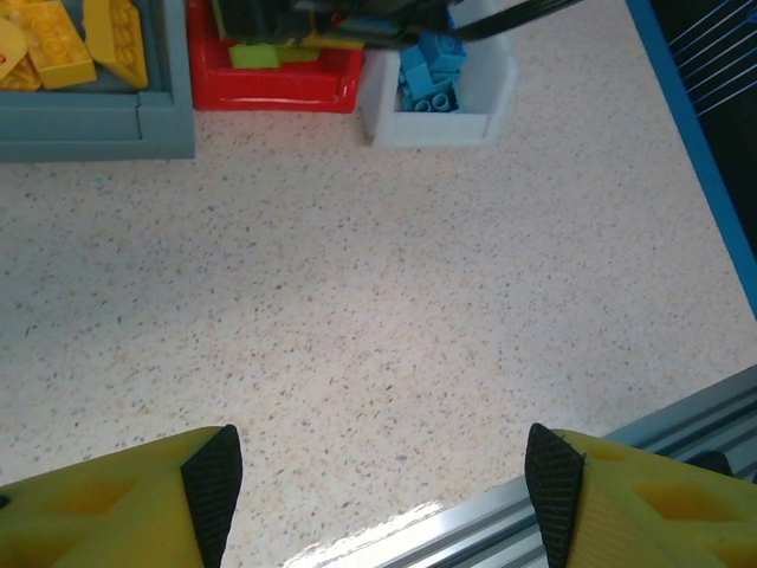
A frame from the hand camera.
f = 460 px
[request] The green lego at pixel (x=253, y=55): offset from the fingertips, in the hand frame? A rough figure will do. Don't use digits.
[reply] ten centimetres to the left, seven centimetres up, thirty centimetres forward
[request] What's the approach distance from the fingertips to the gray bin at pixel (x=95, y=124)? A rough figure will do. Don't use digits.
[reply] twenty-one centimetres
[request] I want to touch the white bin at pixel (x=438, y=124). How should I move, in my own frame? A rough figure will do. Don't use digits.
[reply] four centimetres to the right, two centimetres up, thirty-three centimetres forward
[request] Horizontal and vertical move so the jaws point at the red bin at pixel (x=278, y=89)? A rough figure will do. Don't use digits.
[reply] eight centimetres to the left, five centimetres up
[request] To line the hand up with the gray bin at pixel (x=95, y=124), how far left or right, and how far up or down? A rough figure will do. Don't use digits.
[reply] seventeen centimetres to the left, three centimetres up
